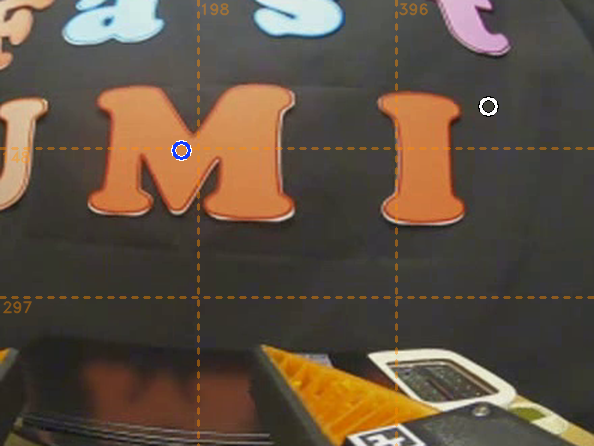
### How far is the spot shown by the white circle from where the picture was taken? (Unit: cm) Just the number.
82.8

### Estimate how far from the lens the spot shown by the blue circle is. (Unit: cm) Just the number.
73.5

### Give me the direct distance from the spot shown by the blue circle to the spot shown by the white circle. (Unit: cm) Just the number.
64.5

